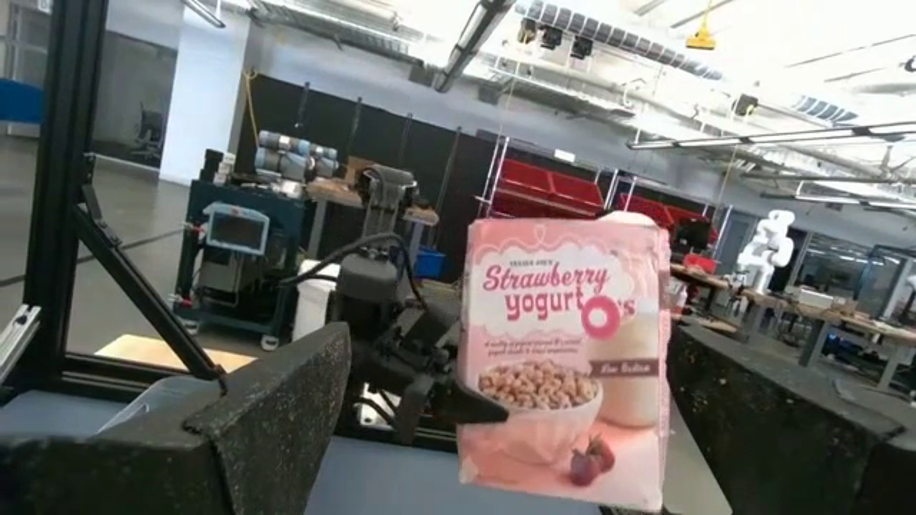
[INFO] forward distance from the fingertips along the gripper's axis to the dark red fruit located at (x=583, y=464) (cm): 23.6
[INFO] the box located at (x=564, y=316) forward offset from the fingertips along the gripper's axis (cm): 27.7
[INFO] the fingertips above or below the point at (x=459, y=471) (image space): above
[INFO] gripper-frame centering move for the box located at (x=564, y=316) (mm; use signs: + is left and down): -83, 139
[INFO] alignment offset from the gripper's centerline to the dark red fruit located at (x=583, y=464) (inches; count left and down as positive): -4.1, 10.7
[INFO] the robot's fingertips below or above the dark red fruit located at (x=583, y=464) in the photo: above
